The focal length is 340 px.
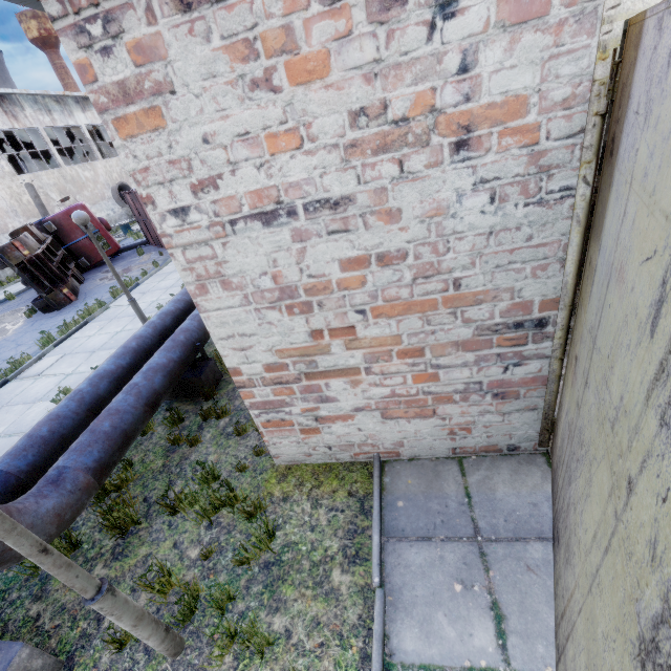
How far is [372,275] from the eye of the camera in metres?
3.02

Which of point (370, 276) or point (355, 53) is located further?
point (370, 276)

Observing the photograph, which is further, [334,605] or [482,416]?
[482,416]

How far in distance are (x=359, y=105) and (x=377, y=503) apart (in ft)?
12.7

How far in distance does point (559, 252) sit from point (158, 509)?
5583 millimetres

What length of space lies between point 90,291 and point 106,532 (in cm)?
1366

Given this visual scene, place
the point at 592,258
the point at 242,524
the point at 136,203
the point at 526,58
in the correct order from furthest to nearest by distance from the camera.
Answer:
the point at 136,203, the point at 242,524, the point at 592,258, the point at 526,58

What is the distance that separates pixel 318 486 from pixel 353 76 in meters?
4.28

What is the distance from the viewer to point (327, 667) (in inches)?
114

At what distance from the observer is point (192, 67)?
7.58 ft

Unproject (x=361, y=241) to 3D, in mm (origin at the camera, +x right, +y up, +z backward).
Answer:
(219, 801, -2863)

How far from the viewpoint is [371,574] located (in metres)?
3.41

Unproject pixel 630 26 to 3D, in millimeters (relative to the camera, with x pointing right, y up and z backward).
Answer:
(1659, 1735, -1886)

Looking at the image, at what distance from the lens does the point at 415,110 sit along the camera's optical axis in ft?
7.59

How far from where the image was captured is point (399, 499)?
3980mm

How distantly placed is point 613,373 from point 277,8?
2860 millimetres

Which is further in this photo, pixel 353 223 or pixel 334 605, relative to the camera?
pixel 334 605

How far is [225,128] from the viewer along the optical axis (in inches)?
98.3

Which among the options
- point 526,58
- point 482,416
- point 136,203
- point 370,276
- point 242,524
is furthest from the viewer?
point 136,203

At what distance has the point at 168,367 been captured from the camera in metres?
5.46

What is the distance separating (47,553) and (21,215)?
28.3 m

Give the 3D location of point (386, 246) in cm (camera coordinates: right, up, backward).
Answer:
(43, 76, -287)

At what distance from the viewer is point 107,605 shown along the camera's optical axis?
2.57 meters
